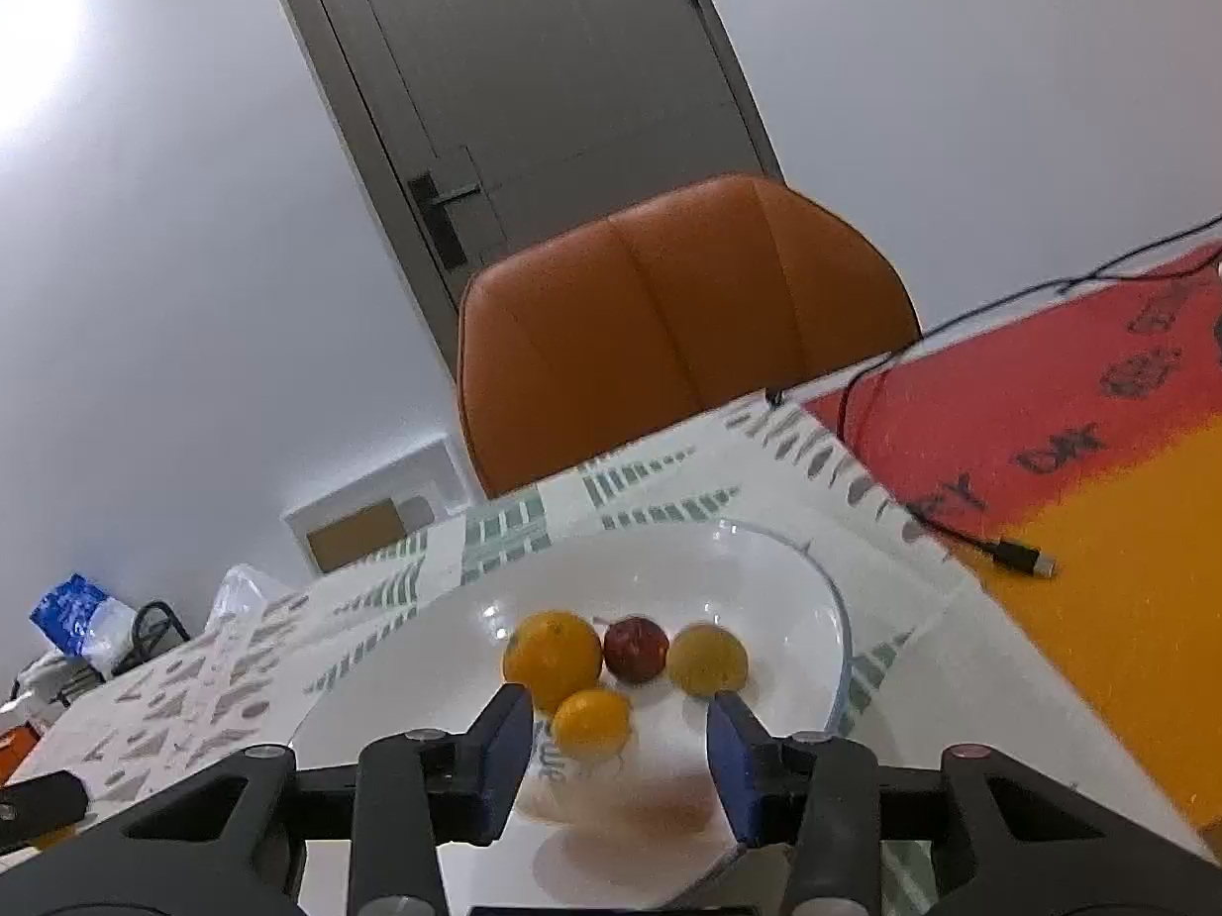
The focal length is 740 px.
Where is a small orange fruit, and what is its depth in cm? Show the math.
Pixel: (591, 728)
Endpoints: (551, 726), (630, 722)
Apparent size = √((630 - 551)² + (726 - 722)²) = 79 px
Real size ≈ 2.6 cm
Depth = focal length · real size / apparent size = 740 · 2.6 / 79 = 24.4 cm
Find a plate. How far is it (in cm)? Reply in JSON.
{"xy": [630, 831], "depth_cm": 20.4}
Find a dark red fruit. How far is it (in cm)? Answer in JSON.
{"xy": [635, 643], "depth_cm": 26.4}
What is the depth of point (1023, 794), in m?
0.075
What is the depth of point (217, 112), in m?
1.361
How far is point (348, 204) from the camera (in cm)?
150.1
